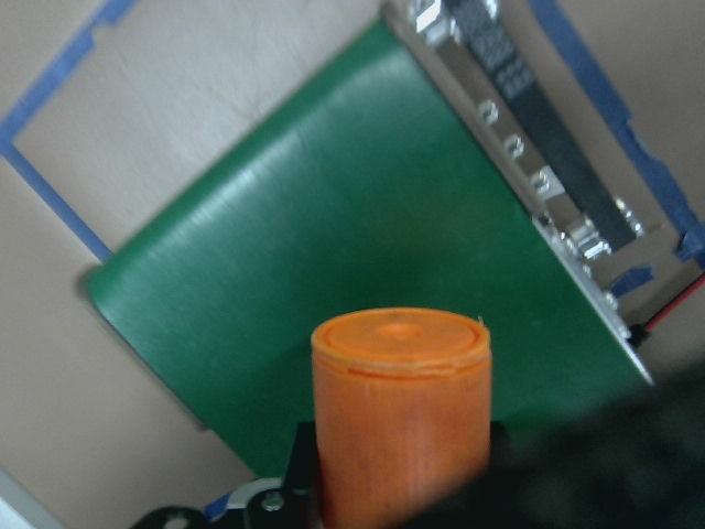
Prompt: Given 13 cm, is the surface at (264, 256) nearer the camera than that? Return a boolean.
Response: false

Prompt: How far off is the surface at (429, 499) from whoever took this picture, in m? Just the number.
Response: 0.121

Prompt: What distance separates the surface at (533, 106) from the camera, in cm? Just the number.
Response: 15.4

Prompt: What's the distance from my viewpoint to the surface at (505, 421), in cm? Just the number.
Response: 17.4

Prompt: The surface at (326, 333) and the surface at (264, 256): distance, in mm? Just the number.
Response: 41

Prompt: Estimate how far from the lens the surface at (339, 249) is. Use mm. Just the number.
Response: 162

